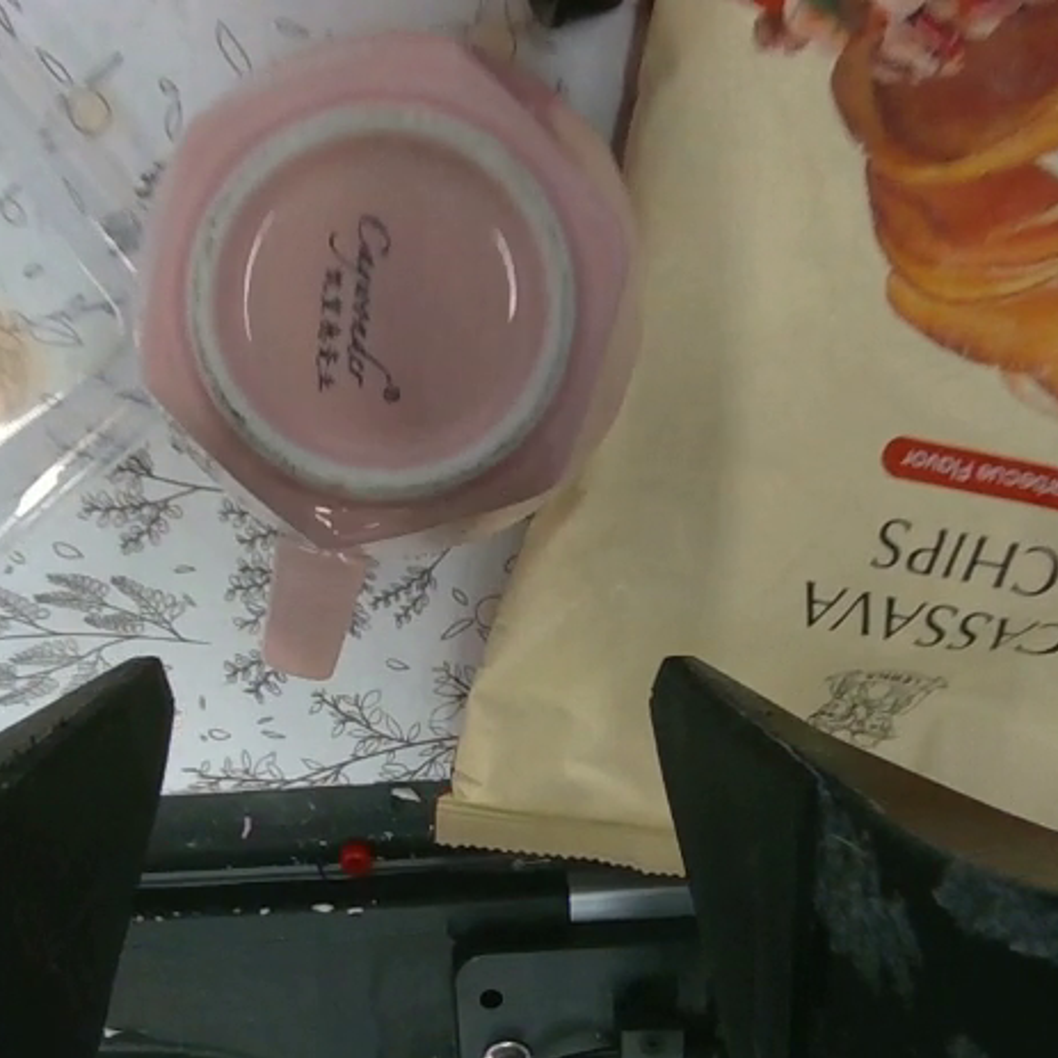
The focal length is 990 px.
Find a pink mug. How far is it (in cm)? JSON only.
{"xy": [389, 332], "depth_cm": 11.9}
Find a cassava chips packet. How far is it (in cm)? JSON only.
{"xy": [954, 501], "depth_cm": 21.0}
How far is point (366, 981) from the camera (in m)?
0.27
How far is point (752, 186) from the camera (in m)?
0.20
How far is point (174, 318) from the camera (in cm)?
12.1
